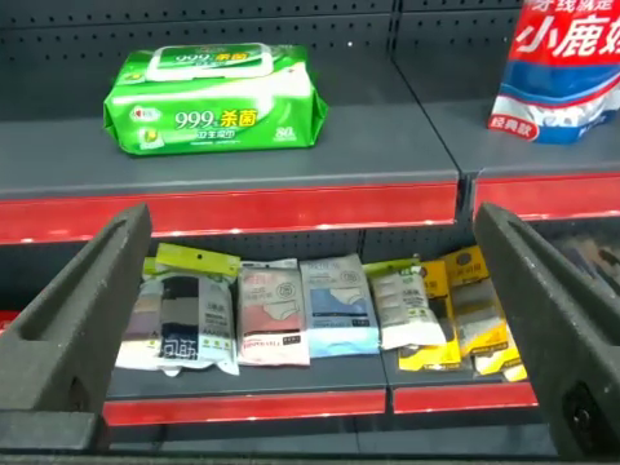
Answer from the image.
Looking through the camera, the green wipes pack at pixel (215, 100) is about 14.7 in away.
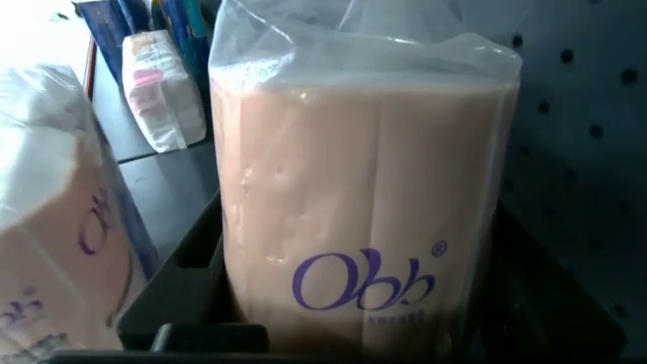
Looking through the camera, point (112, 200) is about 6.8 in away.
